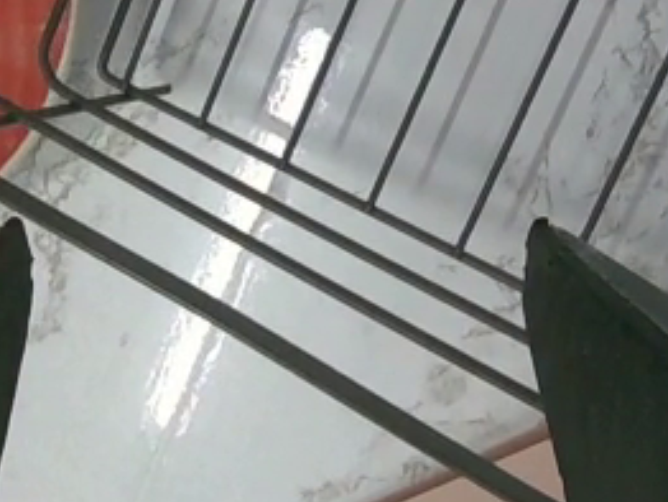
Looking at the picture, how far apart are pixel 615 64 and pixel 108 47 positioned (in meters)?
0.171

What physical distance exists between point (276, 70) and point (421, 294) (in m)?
0.088

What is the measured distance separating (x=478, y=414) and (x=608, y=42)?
12.4 centimetres

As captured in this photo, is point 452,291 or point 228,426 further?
point 228,426

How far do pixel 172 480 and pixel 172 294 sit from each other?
15.8cm

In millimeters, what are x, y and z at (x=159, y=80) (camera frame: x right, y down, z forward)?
(-61, -60, 343)

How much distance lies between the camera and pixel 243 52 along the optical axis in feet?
1.093

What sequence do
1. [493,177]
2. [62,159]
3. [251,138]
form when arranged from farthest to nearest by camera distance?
1. [62,159]
2. [251,138]
3. [493,177]

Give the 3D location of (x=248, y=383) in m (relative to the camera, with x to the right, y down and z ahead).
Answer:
(-0.030, 0.045, 0.352)

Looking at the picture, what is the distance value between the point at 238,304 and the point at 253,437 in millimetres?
46

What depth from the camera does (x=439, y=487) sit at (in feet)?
1.090

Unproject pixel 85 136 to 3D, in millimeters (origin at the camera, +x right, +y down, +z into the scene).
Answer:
(-90, -42, 357)

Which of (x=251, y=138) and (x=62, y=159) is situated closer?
(x=251, y=138)

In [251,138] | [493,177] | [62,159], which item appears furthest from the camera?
[62,159]

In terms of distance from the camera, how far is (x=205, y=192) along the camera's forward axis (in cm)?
34.6

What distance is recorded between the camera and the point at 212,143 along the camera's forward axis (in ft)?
1.124

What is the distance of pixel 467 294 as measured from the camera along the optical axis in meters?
0.324

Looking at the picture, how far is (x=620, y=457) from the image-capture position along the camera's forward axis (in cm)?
11.2

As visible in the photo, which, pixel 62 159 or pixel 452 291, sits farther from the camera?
pixel 62 159

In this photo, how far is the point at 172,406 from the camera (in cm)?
36.3

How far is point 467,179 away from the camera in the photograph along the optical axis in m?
0.318

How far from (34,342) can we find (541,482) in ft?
0.614

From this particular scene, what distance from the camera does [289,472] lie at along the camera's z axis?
1.159 ft
